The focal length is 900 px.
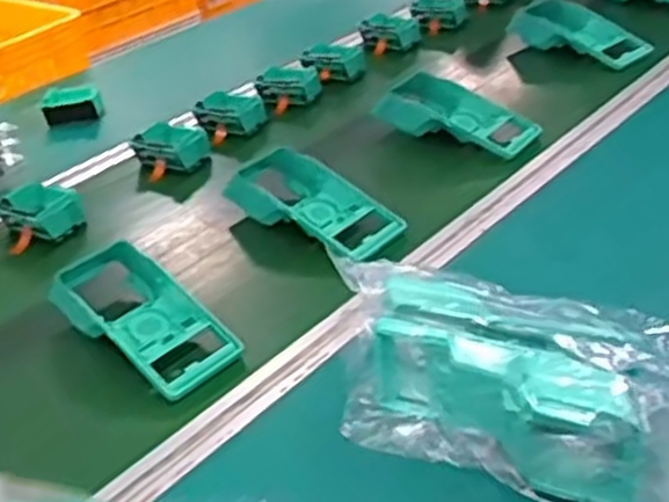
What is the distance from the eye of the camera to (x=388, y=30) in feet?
4.424

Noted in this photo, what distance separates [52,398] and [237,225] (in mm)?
293

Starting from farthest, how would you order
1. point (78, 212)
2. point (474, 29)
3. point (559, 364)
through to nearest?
point (474, 29) > point (78, 212) > point (559, 364)

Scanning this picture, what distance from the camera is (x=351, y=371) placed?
2.254ft

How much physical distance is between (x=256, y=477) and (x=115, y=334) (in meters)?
0.197

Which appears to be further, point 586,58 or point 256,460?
point 586,58

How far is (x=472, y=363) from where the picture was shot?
614 millimetres

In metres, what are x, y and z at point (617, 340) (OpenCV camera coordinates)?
(0.185, 0.058, 0.621)

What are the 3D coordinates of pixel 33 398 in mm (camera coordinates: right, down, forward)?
(-247, 120, 730)

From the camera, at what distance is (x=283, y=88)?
1182 mm

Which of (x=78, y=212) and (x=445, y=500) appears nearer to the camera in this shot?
(x=445, y=500)

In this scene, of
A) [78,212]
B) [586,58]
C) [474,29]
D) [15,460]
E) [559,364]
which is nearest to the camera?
[559,364]

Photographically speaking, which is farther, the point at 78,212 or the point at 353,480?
the point at 78,212

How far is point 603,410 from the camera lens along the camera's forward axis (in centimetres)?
57.1

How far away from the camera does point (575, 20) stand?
135.4 centimetres

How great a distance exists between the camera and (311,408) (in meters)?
0.672

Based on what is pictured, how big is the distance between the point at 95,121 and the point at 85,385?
0.569m

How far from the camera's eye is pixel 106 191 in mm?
1027

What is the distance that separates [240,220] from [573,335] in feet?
1.397

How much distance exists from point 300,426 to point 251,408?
0.169 ft

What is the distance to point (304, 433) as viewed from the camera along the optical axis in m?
0.659

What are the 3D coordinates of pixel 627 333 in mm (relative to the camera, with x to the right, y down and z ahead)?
(192, 53, 621)

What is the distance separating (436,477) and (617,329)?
157 mm
